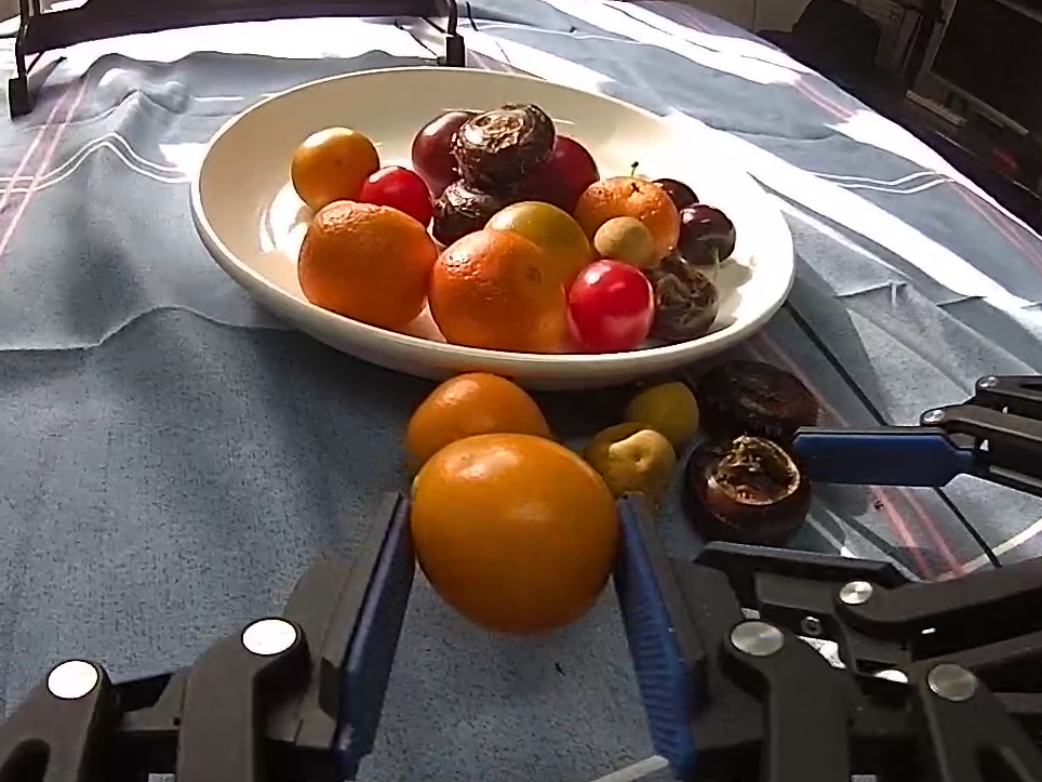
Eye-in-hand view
width of the orange seen at <515, 525> in cm? Return JSON.
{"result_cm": 3.5}
Could you estimate how far the orange seen at <515, 525> is from the camera in cm? Return JSON.
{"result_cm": 10.4}
What's the as-the-crow-flies distance from the orange seen at <515, 525> to the white oval plate seen at <250, 216> in cm? Return JSON.
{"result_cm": 20.2}
So how far away from us is the white oval plate in this picture in cm? Return JSON.
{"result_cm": 25.4}
